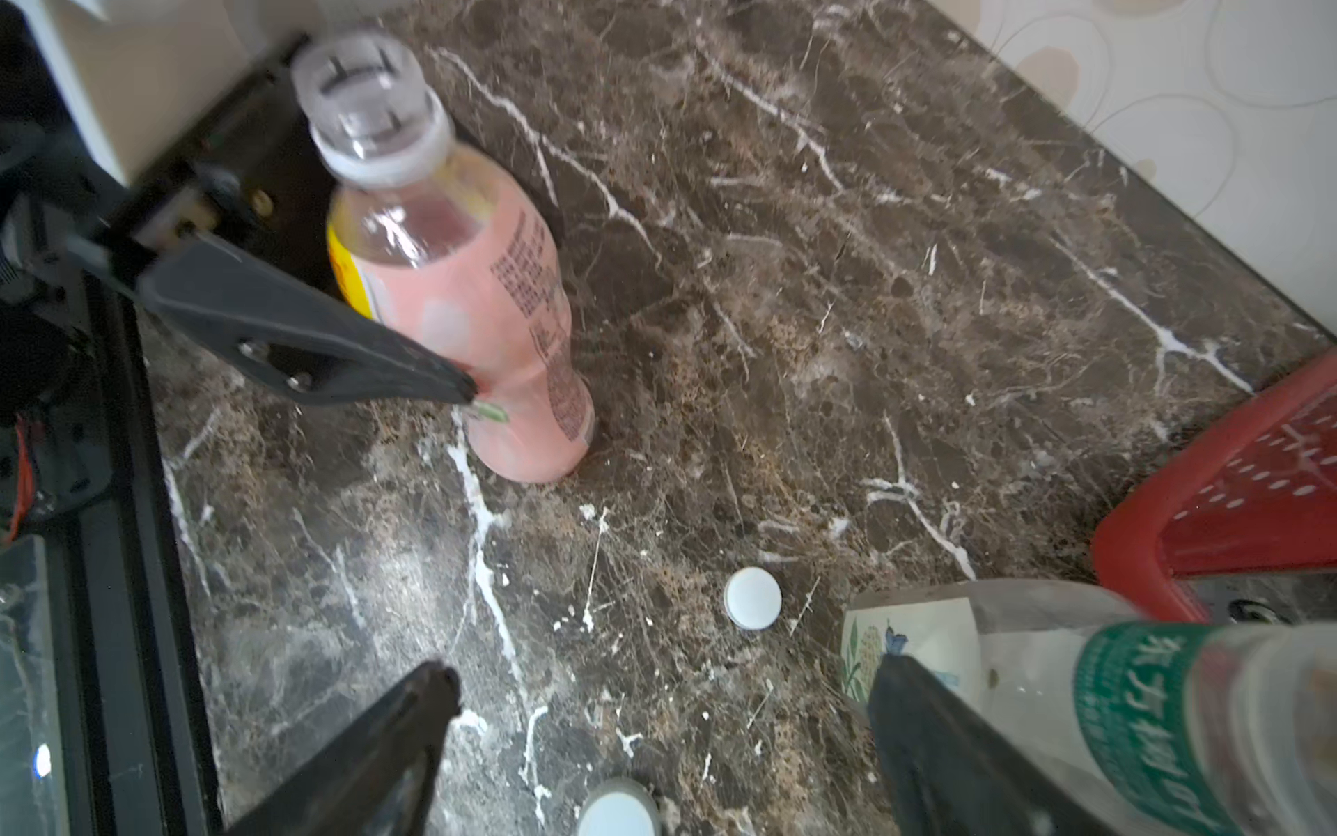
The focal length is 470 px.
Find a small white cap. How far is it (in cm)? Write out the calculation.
Position in the image: (749, 590)
Edge pixels: (723, 598), (780, 598)
Span in the image = 780 - 723 = 57 px
True span: about 3.1 cm
Depth = focal length * true span / span in the image = 470 * 3.1 / 57 = 25.6 cm
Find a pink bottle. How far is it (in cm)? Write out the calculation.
Position in the image: (443, 253)
Edge pixels: (369, 316), (522, 191)
Span in the image = sqrt((522 - 369)^2 + (316 - 191)^2) = 198 px
True span: about 5.8 cm
Depth = focal length * true span / span in the image = 470 * 5.8 / 198 = 13.8 cm
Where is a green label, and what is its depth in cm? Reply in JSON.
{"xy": [1135, 663], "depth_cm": 10.3}
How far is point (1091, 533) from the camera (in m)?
0.274
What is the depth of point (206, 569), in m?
0.272
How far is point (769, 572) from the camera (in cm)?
26.8
